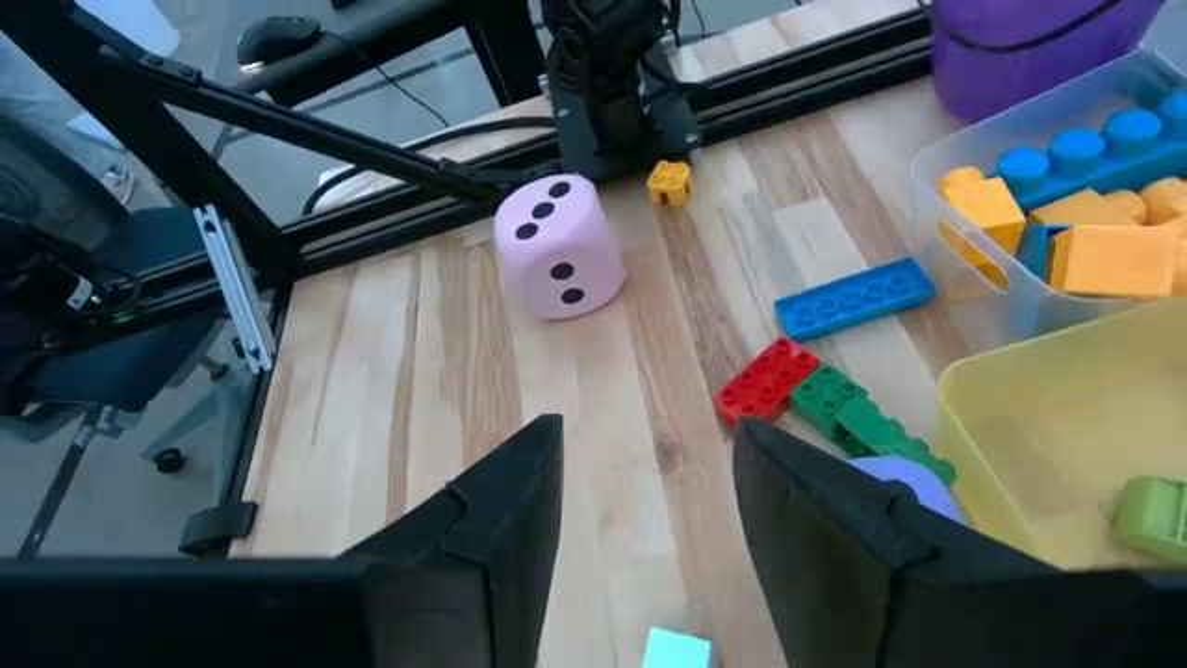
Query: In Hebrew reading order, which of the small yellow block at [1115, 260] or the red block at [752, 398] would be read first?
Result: the small yellow block
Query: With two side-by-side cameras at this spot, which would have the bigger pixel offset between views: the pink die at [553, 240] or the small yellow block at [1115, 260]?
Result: the small yellow block
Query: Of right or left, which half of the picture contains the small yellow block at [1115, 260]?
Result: right
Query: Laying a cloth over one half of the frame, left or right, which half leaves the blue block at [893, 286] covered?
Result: right
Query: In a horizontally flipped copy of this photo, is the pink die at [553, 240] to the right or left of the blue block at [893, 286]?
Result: right
